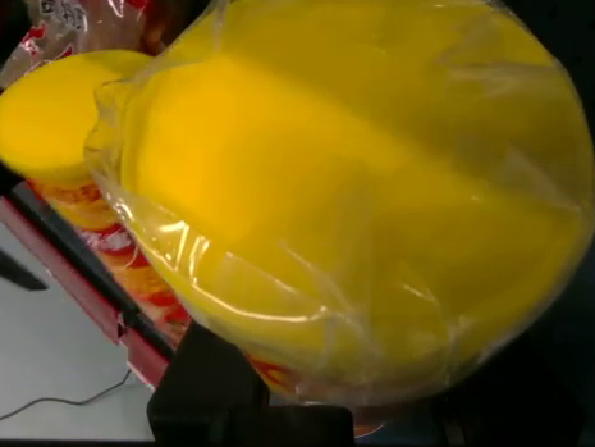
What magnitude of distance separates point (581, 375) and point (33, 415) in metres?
1.400

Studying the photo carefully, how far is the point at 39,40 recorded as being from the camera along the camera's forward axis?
447mm

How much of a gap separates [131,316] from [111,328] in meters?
0.030

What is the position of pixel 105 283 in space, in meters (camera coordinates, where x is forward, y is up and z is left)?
(0.356, -0.051, 0.161)

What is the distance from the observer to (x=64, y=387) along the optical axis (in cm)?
123.3

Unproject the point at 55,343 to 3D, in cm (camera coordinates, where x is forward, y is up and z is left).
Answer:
(130.0, -36.9, 74.0)

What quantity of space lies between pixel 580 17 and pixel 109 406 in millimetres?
1343

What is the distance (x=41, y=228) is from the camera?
40.1 cm

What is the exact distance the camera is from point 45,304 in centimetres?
137.1

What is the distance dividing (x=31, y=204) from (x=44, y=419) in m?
1.075

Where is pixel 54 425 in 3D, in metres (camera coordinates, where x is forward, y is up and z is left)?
(1.193, -0.569, 0.683)

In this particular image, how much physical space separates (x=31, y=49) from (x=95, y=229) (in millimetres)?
398

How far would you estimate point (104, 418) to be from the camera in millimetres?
1184

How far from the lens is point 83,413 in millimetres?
1200

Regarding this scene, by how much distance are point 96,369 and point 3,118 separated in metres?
1.289

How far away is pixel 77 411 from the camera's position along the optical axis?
1.204 metres

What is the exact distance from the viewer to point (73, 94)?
14.8 cm

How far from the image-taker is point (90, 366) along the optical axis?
4.105 ft
